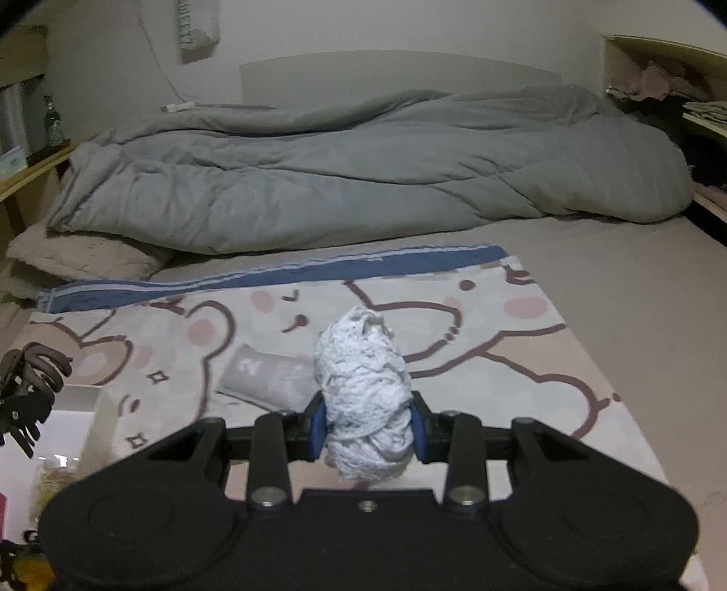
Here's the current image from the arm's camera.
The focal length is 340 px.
What's the distance to pixel (123, 263) from the camera position?
55.2 cm
What's the distance from my viewpoint to pixel (146, 189)?
55.3 cm
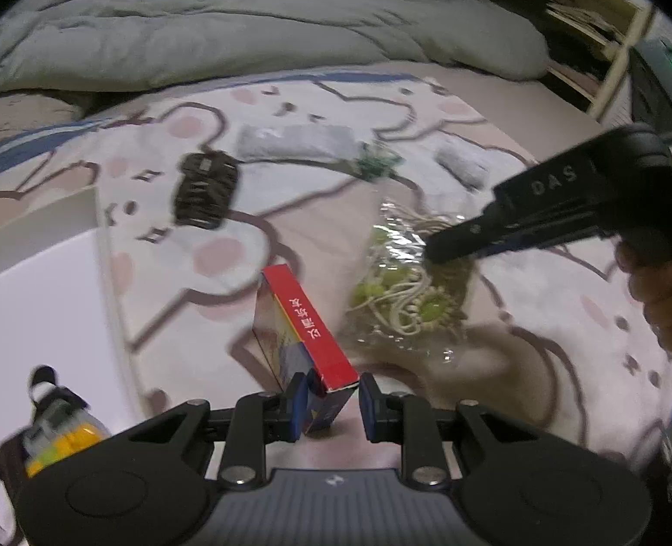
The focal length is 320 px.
What's the distance to pixel (187, 348) from the camera position?
21.0 cm
What's the distance from my viewpoint to pixel (537, 174)?
11.5 cm
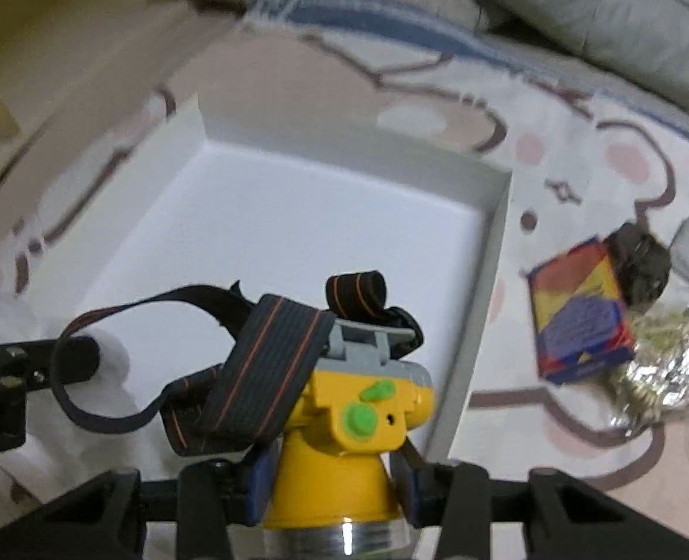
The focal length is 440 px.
What's the distance to pixel (398, 388) from the camera position?
12.4 cm
What's the distance from my viewpoint to pixel (393, 211)?
33.1 cm
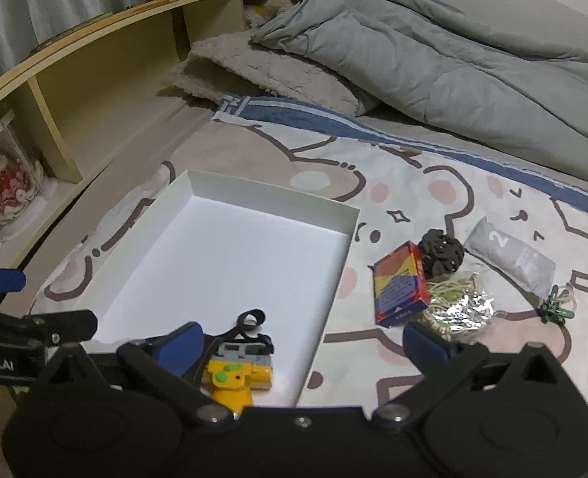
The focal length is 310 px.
What's the distance to pixel (522, 330) from the camera position?
29.2 cm
What's the distance from my viewpoint to pixel (72, 138)?
66.1 cm
